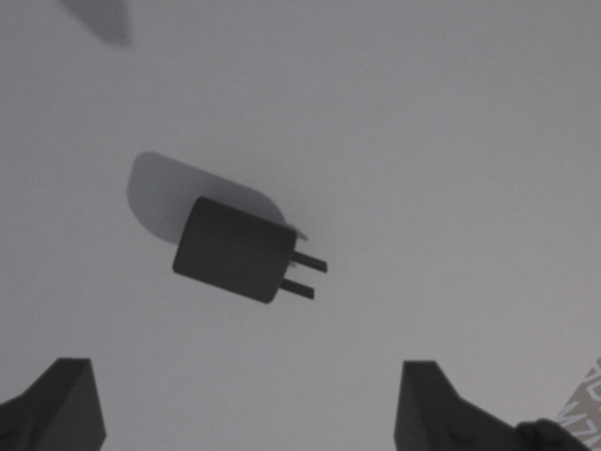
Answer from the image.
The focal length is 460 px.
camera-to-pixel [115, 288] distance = 19.0 cm
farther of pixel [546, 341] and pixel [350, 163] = pixel [546, 341]
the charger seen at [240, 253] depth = 15.8 cm
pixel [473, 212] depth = 17.4 cm
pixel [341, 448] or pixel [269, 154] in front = pixel [269, 154]
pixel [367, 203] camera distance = 17.3 cm
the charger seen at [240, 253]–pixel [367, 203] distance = 5.2 cm
